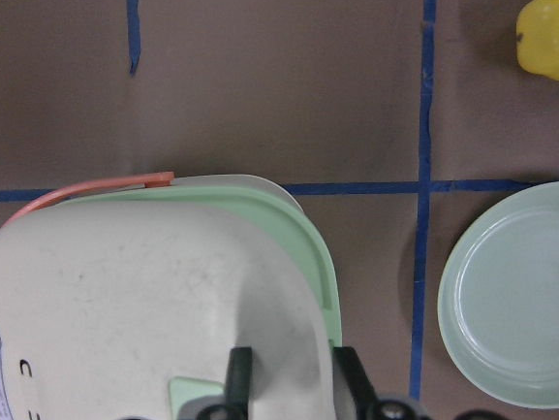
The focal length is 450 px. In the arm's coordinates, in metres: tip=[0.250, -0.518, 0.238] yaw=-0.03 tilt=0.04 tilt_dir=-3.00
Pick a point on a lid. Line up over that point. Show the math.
Lid: at (141, 309)
Spot straight below the gripper: (292, 375)
Error right in the picture ≈ -0.062 m
Error up in the picture ≈ 0.014 m
Picture right, in the arm's axes = (cos(yaw), sin(yaw)) = (cos(-0.03), sin(-0.03)) = (1.000, -0.030)
Picture up, in the arm's axes = (-sin(yaw), cos(yaw)) = (0.030, 1.000)
Move = error right × picture right + error up × picture up = -0.062 × (1.000, -0.030) + 0.014 × (0.030, 1.000) = (-0.062, 0.016) m
Target = tip + move = (0.250, -0.518) + (-0.062, 0.016) = (0.188, -0.502) m
Length of the move = √((-0.062)² + 0.016²) = 0.064 m
Lined up to begin with (within 0.02 m)? 0.064 ≥ 0.02, so no
